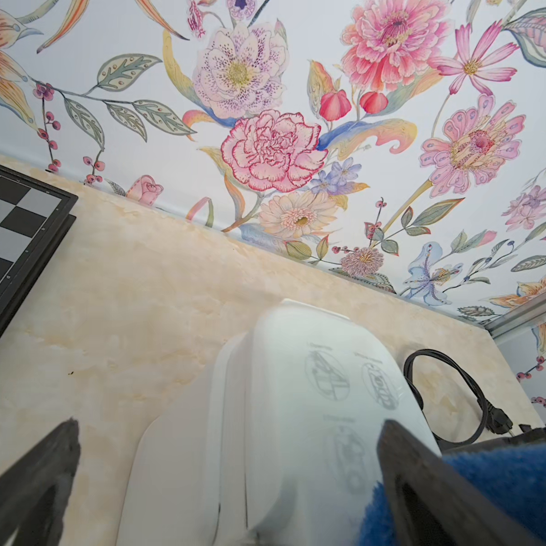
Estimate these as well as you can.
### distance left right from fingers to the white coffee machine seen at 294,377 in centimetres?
2.7cm to the right.

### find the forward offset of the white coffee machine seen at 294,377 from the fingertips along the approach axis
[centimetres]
3.6cm.

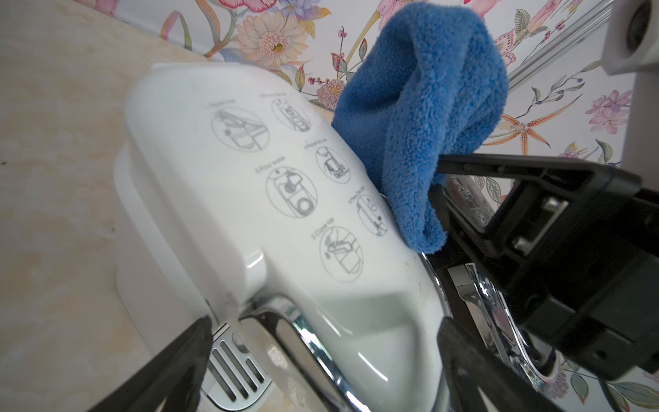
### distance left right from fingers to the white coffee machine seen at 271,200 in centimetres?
2.1cm to the left.

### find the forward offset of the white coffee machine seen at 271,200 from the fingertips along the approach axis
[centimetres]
1.7cm.

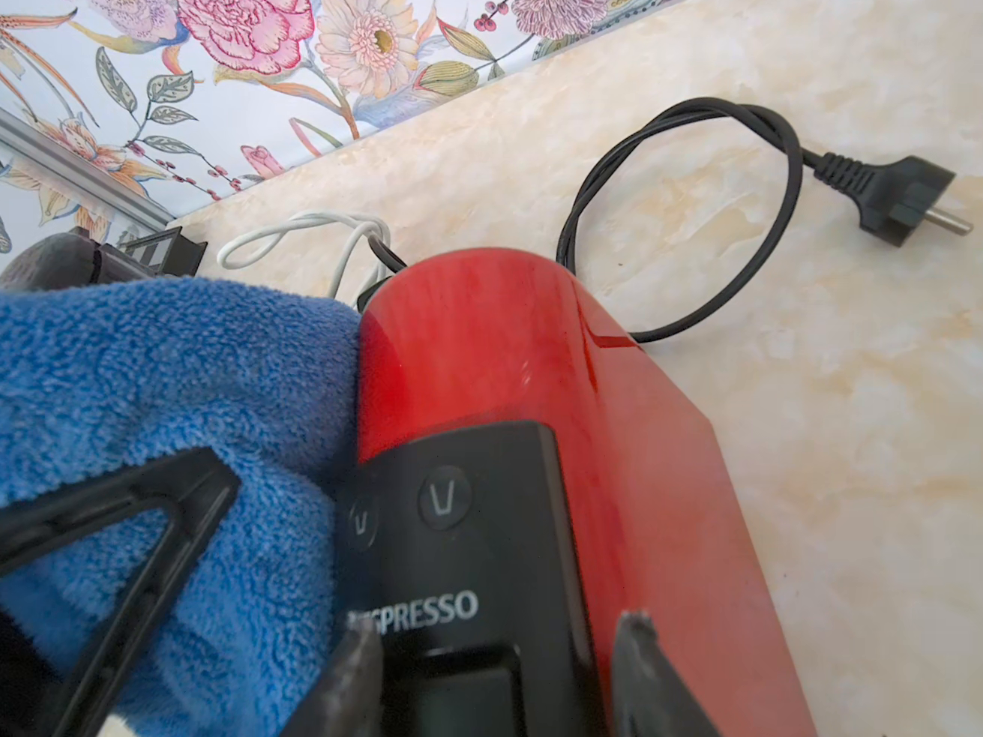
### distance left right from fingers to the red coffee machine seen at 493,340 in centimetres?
0.2cm to the left.

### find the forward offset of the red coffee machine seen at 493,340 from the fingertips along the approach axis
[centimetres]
5.6cm.

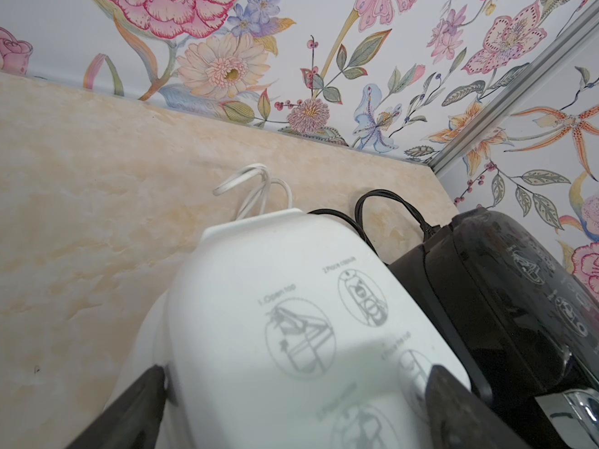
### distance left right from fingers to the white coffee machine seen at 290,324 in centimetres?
0.2cm to the left.

